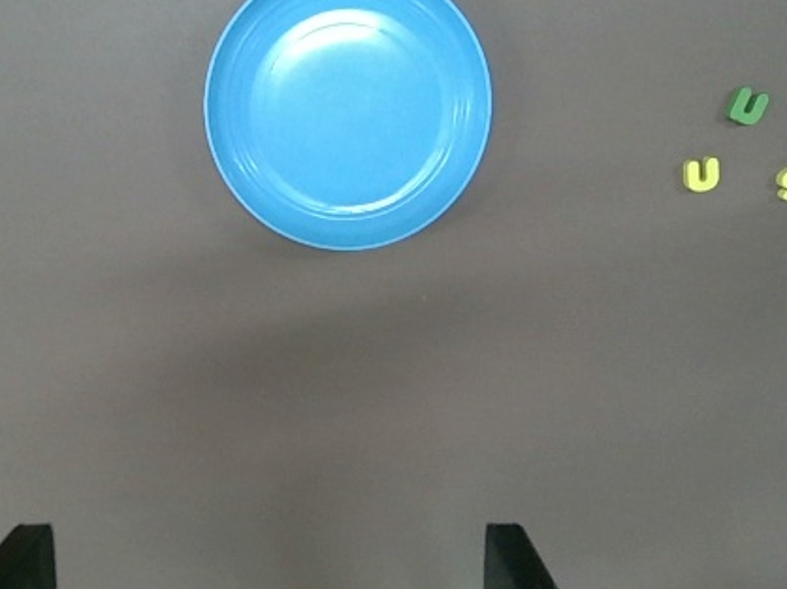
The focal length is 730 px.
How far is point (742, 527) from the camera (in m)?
0.627
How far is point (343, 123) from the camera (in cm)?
52.0
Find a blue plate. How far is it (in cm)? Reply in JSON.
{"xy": [347, 96], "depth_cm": 51.5}
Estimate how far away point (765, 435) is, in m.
0.604
